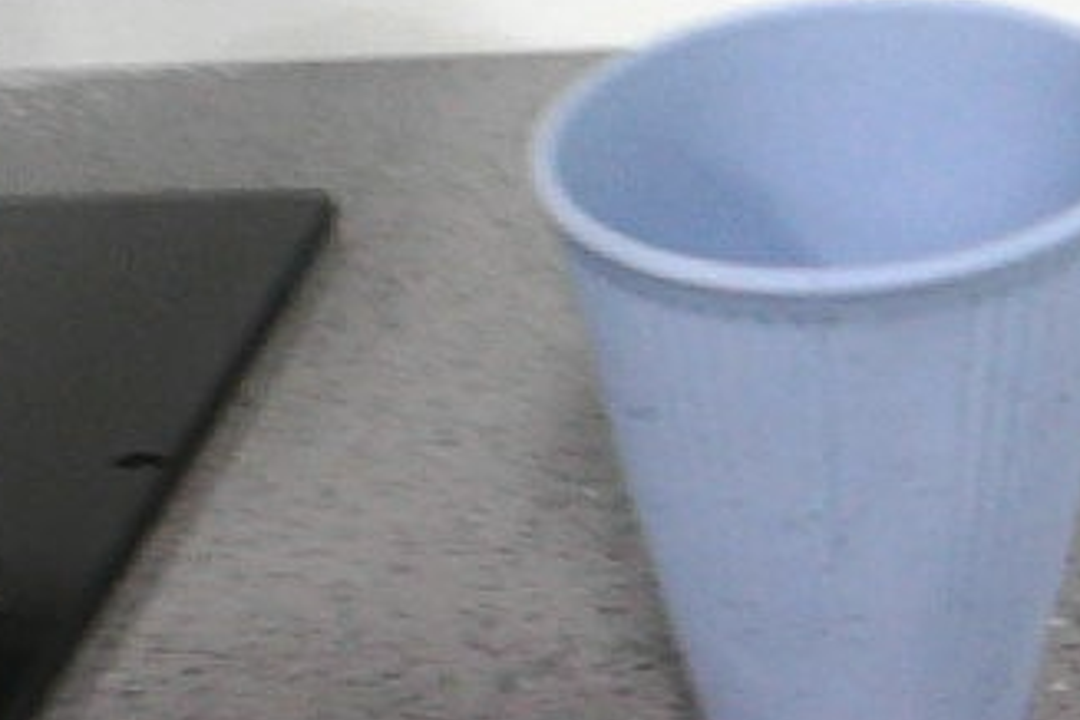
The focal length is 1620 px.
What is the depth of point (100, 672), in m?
0.303
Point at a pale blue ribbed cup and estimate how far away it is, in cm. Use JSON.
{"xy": [850, 219], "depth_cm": 25.6}
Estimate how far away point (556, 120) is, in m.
0.219
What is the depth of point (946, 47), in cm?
23.8
